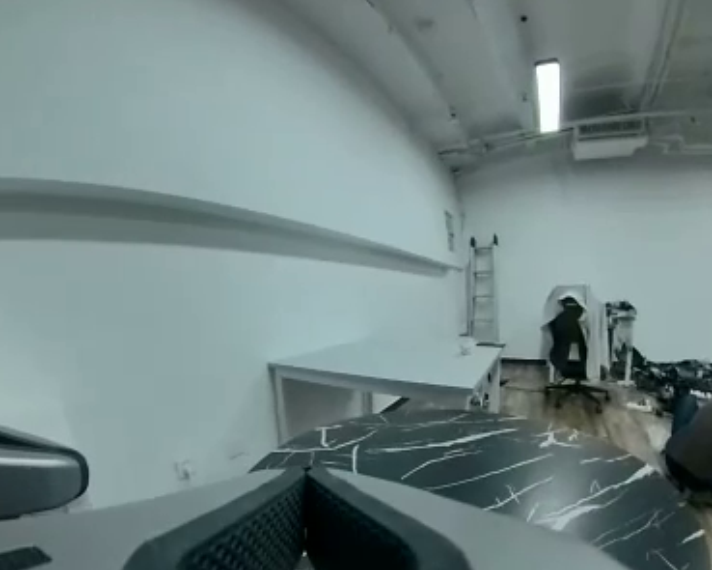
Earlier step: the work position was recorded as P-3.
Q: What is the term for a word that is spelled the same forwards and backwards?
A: Such a word is called a palindrome.
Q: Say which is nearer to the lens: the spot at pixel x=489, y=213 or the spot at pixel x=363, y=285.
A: The spot at pixel x=363, y=285.
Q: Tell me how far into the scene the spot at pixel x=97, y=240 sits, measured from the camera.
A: 0.8m.
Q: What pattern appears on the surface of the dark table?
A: White marble-like veins
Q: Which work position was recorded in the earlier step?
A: P-3
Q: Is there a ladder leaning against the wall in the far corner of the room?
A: Yes, there is.
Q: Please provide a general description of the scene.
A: The photo shows a white-walled room with a wooden-looking floor and a lit ceiling light. A dark table and a white desk stand near the left wall, while a ladder, an office chair and a cluttered pile are visible farther back. The dark jaws of a gripper appear at the bottom of the view.
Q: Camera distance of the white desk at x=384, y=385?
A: 1.1m.
